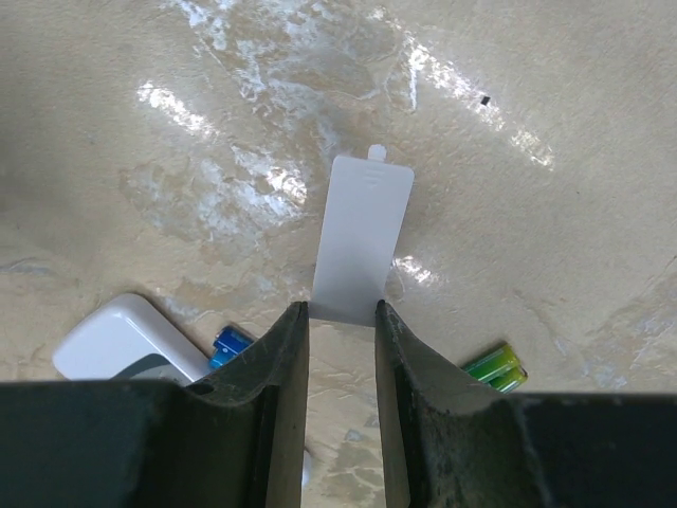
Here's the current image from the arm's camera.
Could you estimate how far point (254,143) is from the camera? -> about 15.8 cm
Which is further into the scene, point (471,293) or point (382,40)? -> point (471,293)
need distance point (554,196) to point (471,293) -> about 5.2 cm
